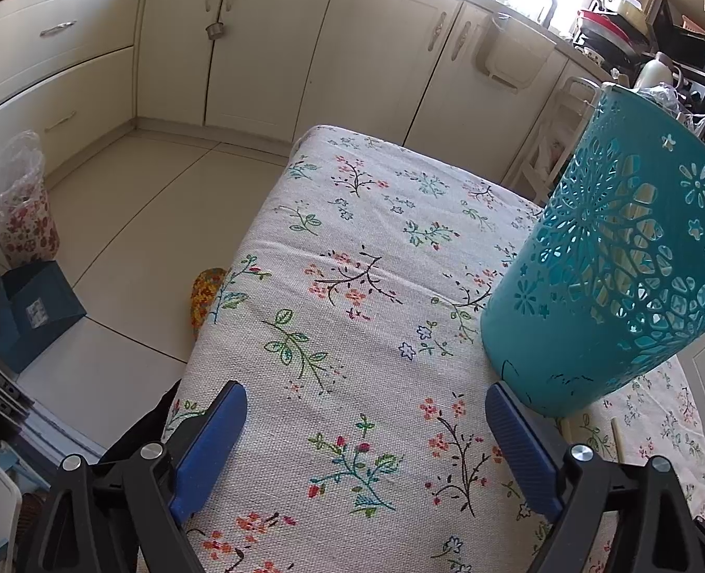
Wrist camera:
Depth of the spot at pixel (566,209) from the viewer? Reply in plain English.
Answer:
Relative to the camera, the spot at pixel (566,209) sits at a depth of 120 mm.
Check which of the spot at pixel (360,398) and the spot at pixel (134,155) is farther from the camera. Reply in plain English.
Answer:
When the spot at pixel (360,398) and the spot at pixel (134,155) are compared by camera distance, the farther is the spot at pixel (134,155).
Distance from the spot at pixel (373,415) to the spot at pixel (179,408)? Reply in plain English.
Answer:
The spot at pixel (179,408) and the spot at pixel (373,415) sit about 81 mm from each other.
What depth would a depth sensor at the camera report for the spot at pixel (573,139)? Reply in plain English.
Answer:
Looking through the camera, the spot at pixel (573,139) is about 633 mm away.
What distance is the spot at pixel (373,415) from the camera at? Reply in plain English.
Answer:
The camera sees the spot at pixel (373,415) at a depth of 130 mm.
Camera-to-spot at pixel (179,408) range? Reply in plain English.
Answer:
The estimated depth of the spot at pixel (179,408) from the camera is 107 mm.
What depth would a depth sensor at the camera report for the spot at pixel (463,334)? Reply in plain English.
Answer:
Seen from the camera, the spot at pixel (463,334) lies at a depth of 178 mm.
